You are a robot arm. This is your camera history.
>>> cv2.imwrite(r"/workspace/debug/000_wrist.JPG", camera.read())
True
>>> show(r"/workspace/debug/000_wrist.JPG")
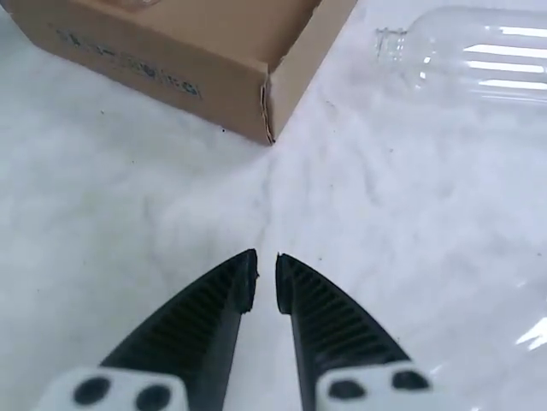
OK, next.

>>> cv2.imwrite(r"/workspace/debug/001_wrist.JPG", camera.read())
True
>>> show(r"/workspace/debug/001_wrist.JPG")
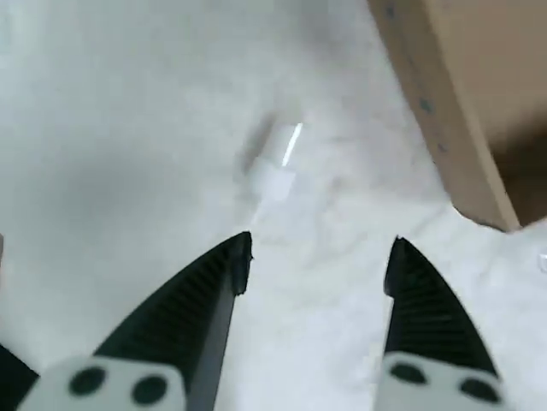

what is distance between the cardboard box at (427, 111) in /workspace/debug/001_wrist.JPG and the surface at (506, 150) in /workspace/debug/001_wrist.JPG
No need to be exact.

6 cm.

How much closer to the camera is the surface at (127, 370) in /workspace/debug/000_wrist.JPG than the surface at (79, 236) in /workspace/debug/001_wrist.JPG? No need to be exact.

14 cm.

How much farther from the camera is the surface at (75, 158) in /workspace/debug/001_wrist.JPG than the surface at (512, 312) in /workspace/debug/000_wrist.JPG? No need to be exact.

4 cm.

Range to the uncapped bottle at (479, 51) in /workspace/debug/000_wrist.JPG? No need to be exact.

22 cm.

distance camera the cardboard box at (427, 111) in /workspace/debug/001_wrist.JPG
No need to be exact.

19 cm.

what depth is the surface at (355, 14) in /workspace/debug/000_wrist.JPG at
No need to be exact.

23 cm.

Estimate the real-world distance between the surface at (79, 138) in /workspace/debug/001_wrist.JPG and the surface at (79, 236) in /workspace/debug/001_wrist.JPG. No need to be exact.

6 cm.

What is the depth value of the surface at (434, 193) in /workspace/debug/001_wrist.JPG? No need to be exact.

22 cm.

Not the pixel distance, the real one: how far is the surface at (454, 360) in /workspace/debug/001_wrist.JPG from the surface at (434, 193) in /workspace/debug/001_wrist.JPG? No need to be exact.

15 cm.

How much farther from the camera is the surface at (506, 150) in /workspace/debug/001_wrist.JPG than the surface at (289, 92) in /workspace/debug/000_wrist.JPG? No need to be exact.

4 cm.

